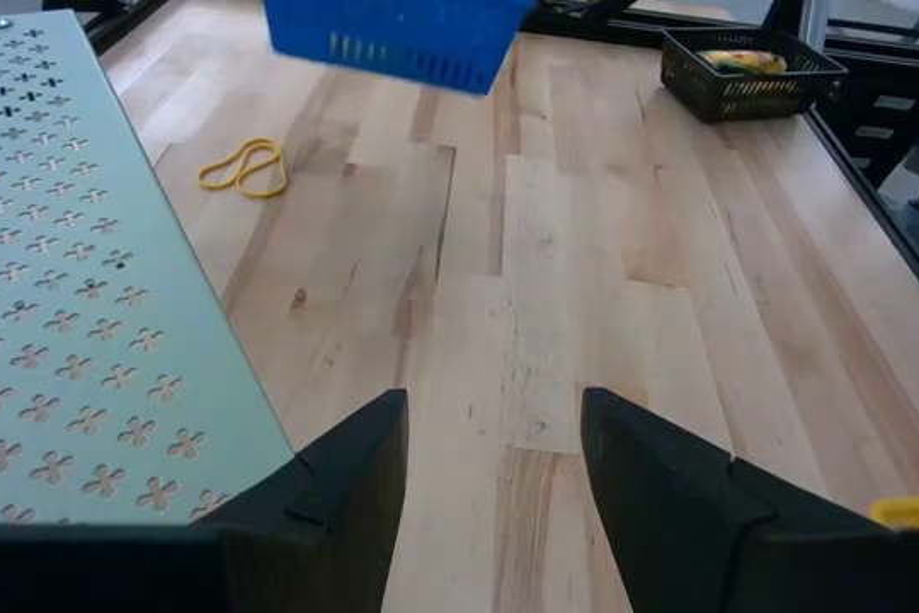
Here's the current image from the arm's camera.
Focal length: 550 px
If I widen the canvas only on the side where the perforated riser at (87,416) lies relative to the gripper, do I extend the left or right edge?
left
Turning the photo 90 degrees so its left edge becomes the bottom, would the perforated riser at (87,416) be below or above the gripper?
below
